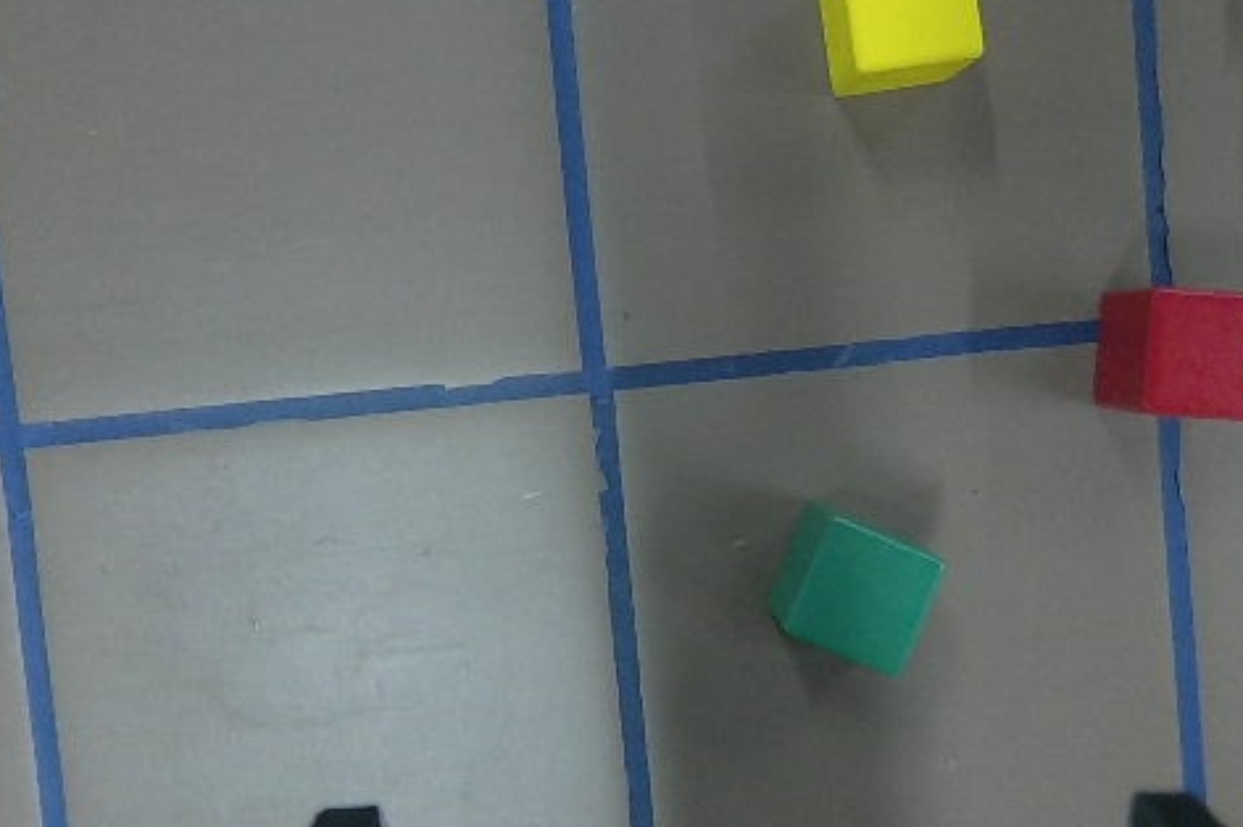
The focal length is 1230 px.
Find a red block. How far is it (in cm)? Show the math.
Position in the image: (1186, 351)
Edge pixels: (1180, 414), (1188, 290)
Size in the image = √((1188 - 1180)² + (414 - 290)²) = 124 px
Real size ≈ 4.7 cm
Depth = focal length · real size / size in the image = 1230 · 4.7 / 124 = 46.6 cm
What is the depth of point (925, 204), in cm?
50.8
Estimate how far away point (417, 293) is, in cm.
49.8
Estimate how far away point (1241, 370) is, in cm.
47.1
